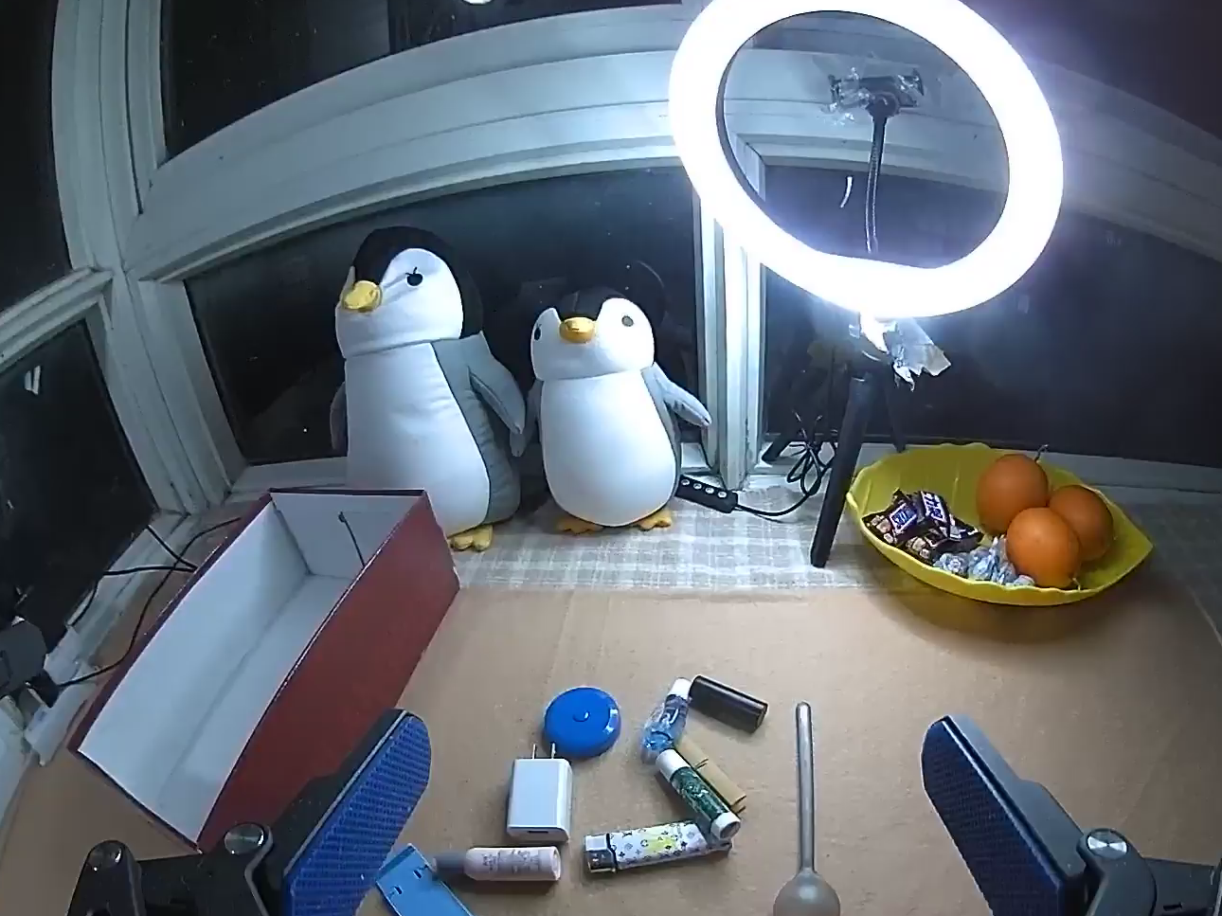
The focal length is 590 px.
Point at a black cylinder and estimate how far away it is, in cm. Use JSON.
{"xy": [728, 704], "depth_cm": 37.3}
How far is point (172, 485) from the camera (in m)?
0.583
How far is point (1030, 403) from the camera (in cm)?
55.8
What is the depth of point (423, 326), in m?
0.437
